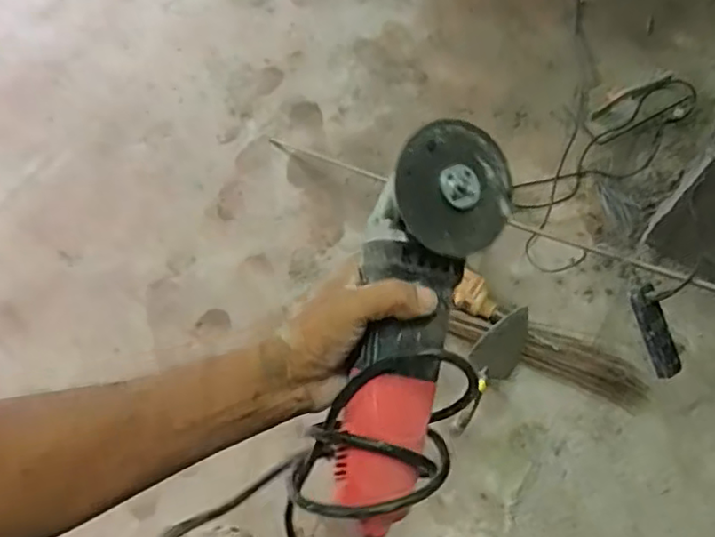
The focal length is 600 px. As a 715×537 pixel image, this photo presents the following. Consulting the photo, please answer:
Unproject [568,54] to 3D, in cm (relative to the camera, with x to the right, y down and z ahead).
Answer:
(67.5, -68.5, 192.7)

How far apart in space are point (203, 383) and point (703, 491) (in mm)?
1357

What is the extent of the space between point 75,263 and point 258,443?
717mm

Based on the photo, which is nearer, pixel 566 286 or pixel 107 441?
pixel 107 441

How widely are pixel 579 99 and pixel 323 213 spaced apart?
2.874 feet

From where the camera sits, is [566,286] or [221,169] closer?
[566,286]

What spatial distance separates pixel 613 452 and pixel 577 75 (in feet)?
3.792

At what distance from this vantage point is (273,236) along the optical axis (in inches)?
66.20

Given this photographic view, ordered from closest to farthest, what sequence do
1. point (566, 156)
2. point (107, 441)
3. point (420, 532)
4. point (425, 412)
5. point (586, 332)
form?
point (107, 441) → point (425, 412) → point (420, 532) → point (586, 332) → point (566, 156)

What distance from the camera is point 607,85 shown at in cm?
186.2

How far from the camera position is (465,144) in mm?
435

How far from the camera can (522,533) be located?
51.62 inches

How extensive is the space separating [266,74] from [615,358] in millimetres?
1332

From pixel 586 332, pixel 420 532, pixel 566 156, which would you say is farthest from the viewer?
pixel 566 156

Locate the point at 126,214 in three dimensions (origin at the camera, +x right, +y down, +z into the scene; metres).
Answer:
(-0.654, -0.152, 1.724)

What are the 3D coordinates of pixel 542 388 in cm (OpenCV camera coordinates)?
(44.5, 29.0, 144.9)

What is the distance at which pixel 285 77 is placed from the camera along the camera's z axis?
1884 millimetres

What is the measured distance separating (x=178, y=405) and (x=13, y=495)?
3.96 inches

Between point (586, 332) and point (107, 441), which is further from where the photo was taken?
point (586, 332)

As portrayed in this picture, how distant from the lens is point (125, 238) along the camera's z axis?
66.65 inches

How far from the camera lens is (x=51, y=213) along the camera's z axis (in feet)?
5.589

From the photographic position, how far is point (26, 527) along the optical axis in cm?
36.2

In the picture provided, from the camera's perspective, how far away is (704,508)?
1.324 metres
